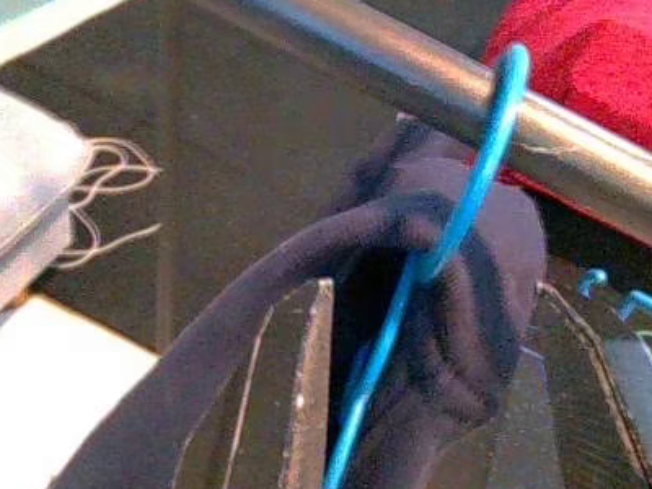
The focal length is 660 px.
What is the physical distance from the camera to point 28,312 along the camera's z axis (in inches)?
41.94

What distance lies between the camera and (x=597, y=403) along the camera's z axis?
7.9 centimetres

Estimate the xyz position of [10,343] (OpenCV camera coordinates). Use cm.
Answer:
(-46.8, 14.5, 103.2)

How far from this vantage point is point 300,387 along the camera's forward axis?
3.23 inches

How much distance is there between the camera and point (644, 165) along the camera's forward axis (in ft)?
0.42

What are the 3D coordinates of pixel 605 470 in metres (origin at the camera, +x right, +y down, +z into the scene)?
(0.032, 0.026, 0.075)

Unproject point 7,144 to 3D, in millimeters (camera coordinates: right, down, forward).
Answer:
(-400, -128, 860)

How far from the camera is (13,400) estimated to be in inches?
38.81

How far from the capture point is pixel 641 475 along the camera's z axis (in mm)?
68

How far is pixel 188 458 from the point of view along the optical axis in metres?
0.08

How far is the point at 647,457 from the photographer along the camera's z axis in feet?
0.23

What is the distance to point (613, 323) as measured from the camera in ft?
0.28
